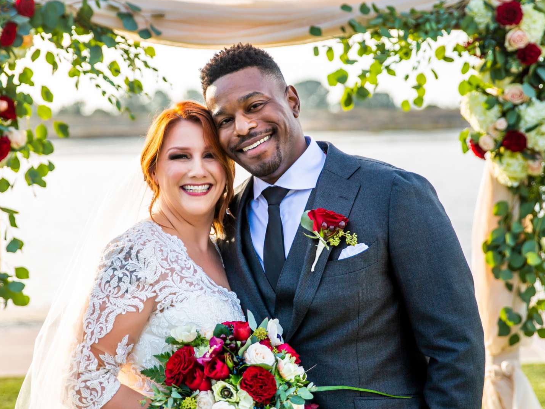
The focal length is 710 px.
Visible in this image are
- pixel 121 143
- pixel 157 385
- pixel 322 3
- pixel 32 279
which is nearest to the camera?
pixel 157 385

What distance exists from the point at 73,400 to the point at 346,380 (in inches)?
39.6

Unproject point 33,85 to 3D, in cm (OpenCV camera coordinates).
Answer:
(-119, -59, 346)

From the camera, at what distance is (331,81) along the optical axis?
146 inches

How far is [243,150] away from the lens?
2.85 meters

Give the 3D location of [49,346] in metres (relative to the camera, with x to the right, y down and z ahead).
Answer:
(-0.97, 0.62, 3.04)

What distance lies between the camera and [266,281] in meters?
2.73

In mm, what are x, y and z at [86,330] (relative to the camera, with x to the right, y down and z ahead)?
(-685, 463, 2566)

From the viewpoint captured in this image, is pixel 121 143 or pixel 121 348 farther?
pixel 121 143

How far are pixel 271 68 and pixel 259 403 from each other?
1403mm

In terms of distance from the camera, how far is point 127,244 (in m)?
2.73

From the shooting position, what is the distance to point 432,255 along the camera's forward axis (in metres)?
2.56

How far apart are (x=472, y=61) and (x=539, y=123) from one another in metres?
0.49

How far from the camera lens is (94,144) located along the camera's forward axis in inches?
1164

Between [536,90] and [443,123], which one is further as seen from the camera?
[443,123]

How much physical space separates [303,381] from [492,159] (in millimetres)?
1992

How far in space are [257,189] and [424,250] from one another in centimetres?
77

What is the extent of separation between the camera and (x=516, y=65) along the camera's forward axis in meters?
3.62

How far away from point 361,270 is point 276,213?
436 millimetres

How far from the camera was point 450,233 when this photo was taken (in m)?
2.61

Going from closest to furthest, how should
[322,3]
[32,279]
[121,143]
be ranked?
1. [322,3]
2. [32,279]
3. [121,143]

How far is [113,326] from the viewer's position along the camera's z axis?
256 centimetres
